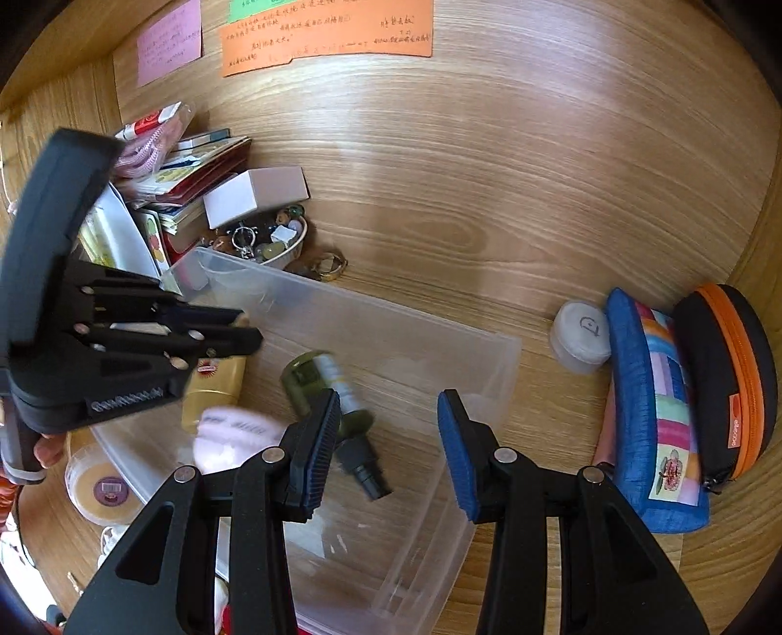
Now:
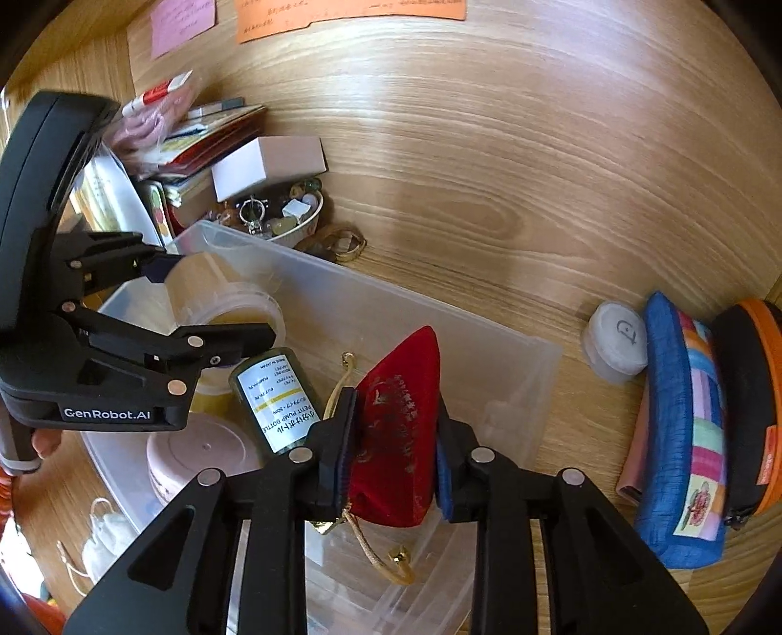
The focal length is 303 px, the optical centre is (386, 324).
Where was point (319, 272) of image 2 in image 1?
[307, 290]
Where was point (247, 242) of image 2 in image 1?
[241, 265]
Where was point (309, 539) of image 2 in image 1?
[317, 529]
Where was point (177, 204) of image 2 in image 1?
[173, 232]
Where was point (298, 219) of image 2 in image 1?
[286, 243]
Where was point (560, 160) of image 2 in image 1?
[518, 179]
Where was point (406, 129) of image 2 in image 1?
[381, 158]
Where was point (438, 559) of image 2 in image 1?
[434, 537]
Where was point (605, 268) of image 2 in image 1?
[566, 272]
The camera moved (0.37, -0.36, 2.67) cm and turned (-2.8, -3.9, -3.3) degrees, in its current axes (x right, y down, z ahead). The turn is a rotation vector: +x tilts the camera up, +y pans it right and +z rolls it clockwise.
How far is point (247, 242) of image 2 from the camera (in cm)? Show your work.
In image 1: (241, 265)
Lens distortion: too large to triangulate
Depth by eye ≈ 17.3 cm
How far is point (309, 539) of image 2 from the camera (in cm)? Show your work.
In image 1: (317, 529)
Lens distortion: too large to triangulate
Depth by eye ≈ 13.0 cm
